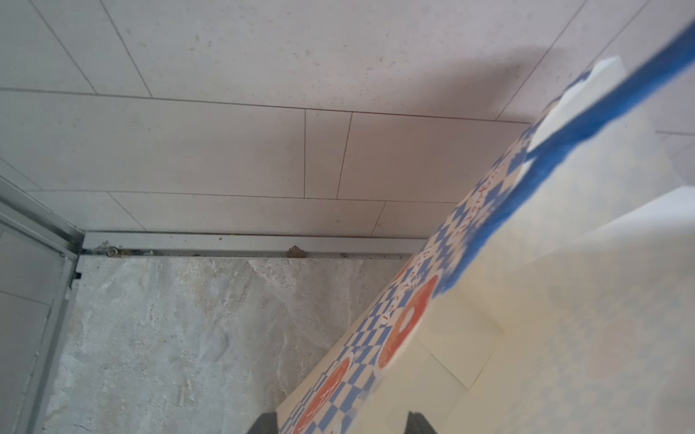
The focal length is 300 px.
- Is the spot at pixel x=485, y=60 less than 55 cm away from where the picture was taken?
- Yes
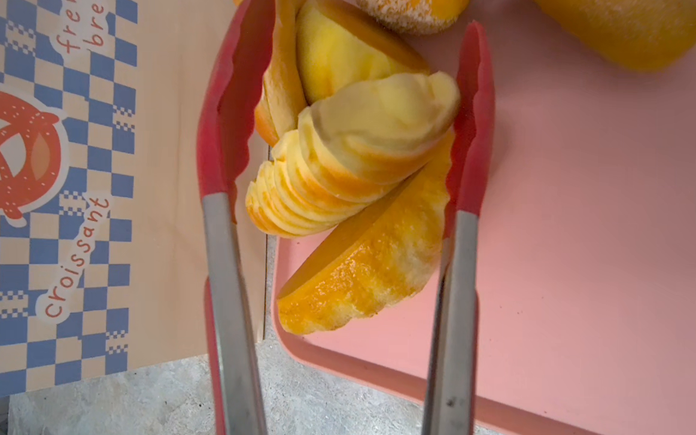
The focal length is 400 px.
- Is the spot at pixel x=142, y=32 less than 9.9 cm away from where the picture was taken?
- No
